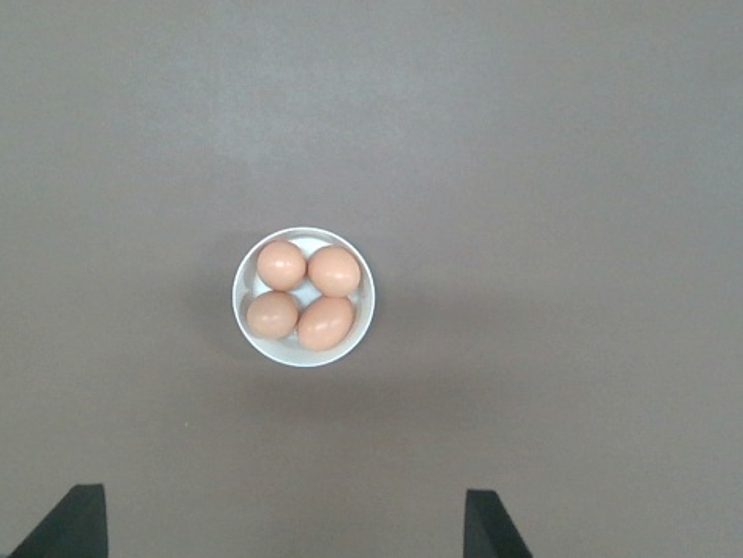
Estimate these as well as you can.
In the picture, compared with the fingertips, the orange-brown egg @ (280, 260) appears higher.
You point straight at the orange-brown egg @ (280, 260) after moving 2.7 cm left and 3.8 cm up.
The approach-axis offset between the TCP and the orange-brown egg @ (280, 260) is 34.6 cm.
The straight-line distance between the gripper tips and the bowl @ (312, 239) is 38.8 cm.
